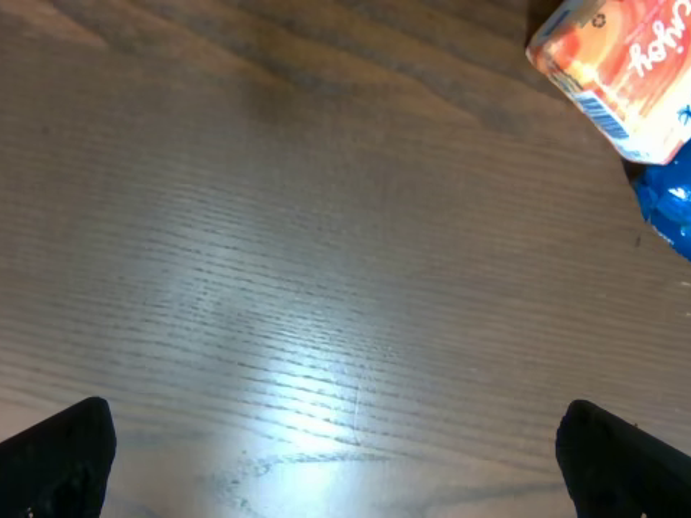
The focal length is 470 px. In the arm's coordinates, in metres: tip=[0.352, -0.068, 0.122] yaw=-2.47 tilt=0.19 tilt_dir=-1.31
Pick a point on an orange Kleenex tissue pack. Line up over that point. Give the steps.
Orange Kleenex tissue pack: at (651, 59)
Where the gripper would land: (310, 252)
Gap right in the picture ~ 0.128 m
Gap up in the picture ~ 0.084 m
Picture right, in the arm's axes = (cos(yaw), sin(yaw)) = (cos(-2.47), sin(-2.47)) = (-0.783, -0.622)
Picture up, in the arm's axes = (-sin(yaw), cos(yaw)) = (0.622, -0.783)
Move = gap right * picture right + gap up * picture up = 0.128 * (-0.783, -0.622) + 0.084 * (0.622, -0.783) = (-0.048, -0.145) m
Goal = tip + move = (0.352, -0.068) + (-0.048, -0.145) = (0.304, -0.213) m
Length of the move = sqrt((-0.048)**2 + (-0.145)**2) = 0.153 m
Lined up before moving (within 0.02 m)? 0.153 >= 0.02, so no
